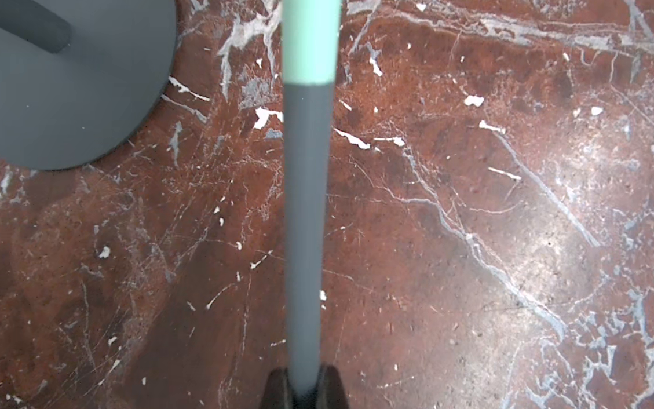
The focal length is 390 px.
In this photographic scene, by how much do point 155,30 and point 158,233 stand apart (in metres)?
0.102

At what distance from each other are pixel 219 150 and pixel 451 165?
0.118m

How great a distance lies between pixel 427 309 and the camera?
0.192 m

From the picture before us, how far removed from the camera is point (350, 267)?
19.5 cm

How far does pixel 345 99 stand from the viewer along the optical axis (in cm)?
19.6

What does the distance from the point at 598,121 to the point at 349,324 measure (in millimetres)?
148

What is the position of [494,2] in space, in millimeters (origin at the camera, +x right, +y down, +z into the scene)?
(84, -95, 190)

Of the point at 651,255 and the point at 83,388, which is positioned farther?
the point at 83,388

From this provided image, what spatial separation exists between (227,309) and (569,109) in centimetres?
19.0

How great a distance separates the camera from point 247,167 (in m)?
0.200

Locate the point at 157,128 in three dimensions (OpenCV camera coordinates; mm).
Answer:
(-92, -39, 204)

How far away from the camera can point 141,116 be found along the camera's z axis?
201mm

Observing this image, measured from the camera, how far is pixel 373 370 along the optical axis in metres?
0.194

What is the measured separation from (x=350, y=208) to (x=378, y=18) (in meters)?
0.093

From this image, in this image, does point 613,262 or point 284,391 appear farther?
point 613,262

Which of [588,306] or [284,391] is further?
[588,306]

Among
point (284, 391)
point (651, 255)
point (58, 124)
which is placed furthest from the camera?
point (58, 124)

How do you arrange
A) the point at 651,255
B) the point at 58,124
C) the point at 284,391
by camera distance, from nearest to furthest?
the point at 284,391
the point at 651,255
the point at 58,124

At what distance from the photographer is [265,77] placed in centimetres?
20.0

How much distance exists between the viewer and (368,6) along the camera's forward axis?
0.640 ft

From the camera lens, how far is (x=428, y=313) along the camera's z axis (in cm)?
19.2

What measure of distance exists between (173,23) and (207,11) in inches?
0.74

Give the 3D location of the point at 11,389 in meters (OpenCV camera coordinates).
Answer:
(-0.168, 0.091, 0.210)
